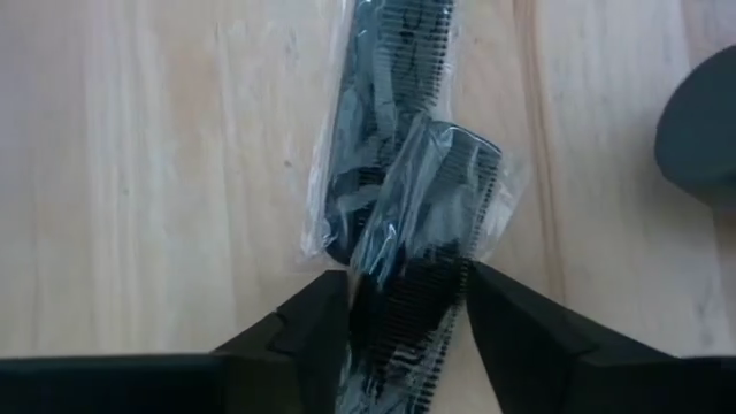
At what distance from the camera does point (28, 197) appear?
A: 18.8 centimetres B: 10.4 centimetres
B
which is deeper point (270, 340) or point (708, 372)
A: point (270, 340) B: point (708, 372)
A
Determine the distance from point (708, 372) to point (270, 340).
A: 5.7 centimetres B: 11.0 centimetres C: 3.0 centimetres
A
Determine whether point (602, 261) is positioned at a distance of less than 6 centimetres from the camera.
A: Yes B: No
B
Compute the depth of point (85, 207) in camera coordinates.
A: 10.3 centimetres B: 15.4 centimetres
A
